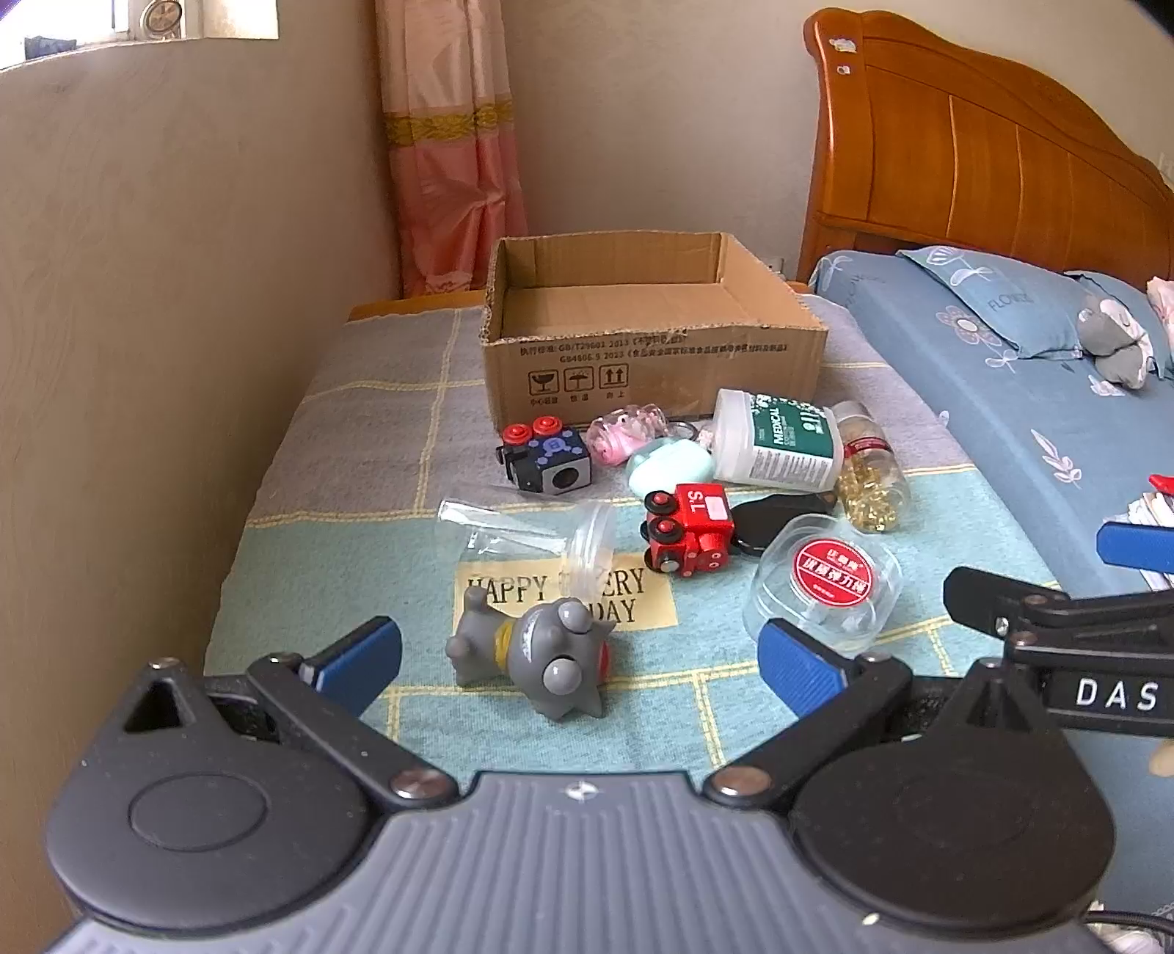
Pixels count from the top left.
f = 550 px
If the arm must approach the green label at <784, 425> from the side without crossing over the grey toy at <552, 650> in the image, should it come from the right or left?

Right

Moving the blue pillow at <1033, 306> away from the photo's centre by pushing: which side is the pusher on, right or left?

Left

If I want a cropped picture showing the grey toy at <552, 650> without the green label at <784, 425>, should I cut from the right or left side?

Right

